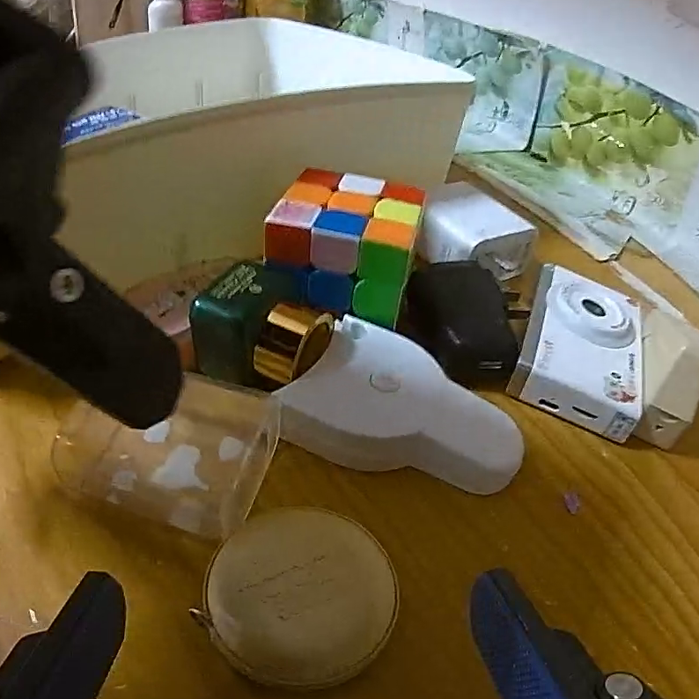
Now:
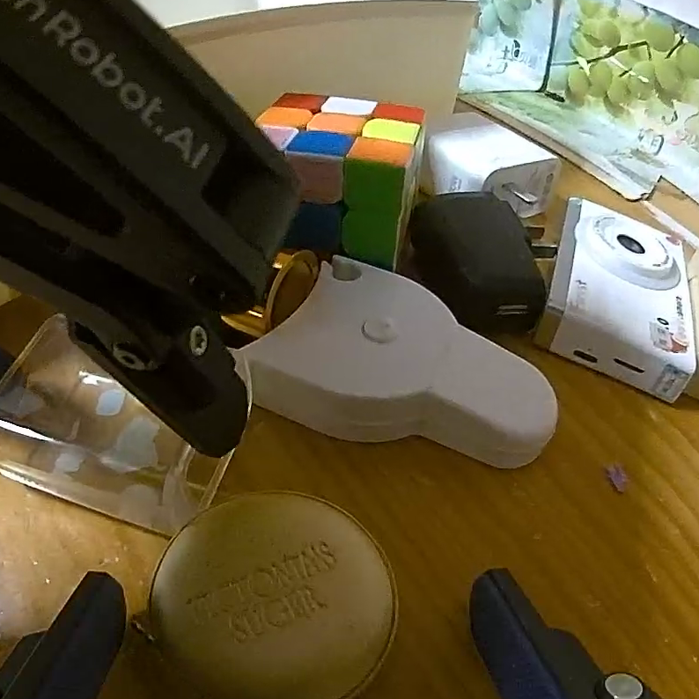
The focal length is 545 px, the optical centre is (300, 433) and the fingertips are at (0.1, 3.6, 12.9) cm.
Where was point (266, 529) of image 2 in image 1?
[296, 536]
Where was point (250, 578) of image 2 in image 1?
[287, 573]
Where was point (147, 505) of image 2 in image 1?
[195, 516]
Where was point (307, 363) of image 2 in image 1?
[325, 407]
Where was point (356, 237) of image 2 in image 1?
[365, 302]
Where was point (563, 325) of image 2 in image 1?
[531, 378]
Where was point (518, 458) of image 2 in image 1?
[492, 486]
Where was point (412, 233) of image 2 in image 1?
[409, 297]
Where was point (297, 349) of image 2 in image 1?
[318, 395]
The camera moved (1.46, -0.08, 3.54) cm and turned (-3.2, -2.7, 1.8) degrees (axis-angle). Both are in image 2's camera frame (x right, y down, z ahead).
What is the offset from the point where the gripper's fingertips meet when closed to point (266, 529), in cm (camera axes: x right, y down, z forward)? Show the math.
In image 1: (296, 536)
Lens distortion: small
Corrected for the turn = (296, 536) rotated by (3.2, 2.7, -1.8) degrees = (324, 505)
Parallax in x = 324 - 266 = 58 px
Pixels from centre = 324 - 300 = 24 px
Depth = (focal length · move right - pixels from centre · move ahead) / parallax = (545 · 1.46 - 24 · 3.54) / 58 = (795.7 - 84.96) / 58 = 710.74 / 58 = 12.3 cm
Right of the camera = (x - centre x) · depth / focal length = (266 - 300) · 12.3 / 545 = -0.8 cm
Down from the camera = (y - centre y) · depth / focal length = (529 - 433) · 12.3 / 545 = 2.2 cm
Offset = (right, down, depth) - fingertips = (-0.8, 2.2, 12.3) - (0.1, 3.6, 12.9) = (-0.9, -1.4, -0.6) cm
Between the fingers? maybe
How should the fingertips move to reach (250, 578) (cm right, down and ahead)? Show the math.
In image 1: (287, 573)
Lens distortion: small
Corrected for the turn = (287, 573) rotated by (3.2, 2.7, -1.8) degrees = (317, 541)
Parallax in x = 317 - 250 = 67 px
Pixels from centre = 317 - 300 = 17 px
Depth = (focal length · move right - pixels from centre · move ahead) / parallax = (545 · 1.46 - 17 · 3.54) / 67 = (795.7 - 60.18) / 67 = 735.52 / 67 = 11.0 cm
Right of the camera = (x - centre x) · depth / focal length = (250 - 300) · 11.0 / 545 = -1.0 cm
Down from the camera = (y - centre y) · depth / focal length = (578 - 433) · 11.0 / 545 = 2.9 cm
Offset = (right, down, depth) - fingertips = (-1.0, 2.9, 11.0) - (0.1, 3.6, 12.9) = (-1.1, -0.7, -1.9) cm
Between the fingers? maybe
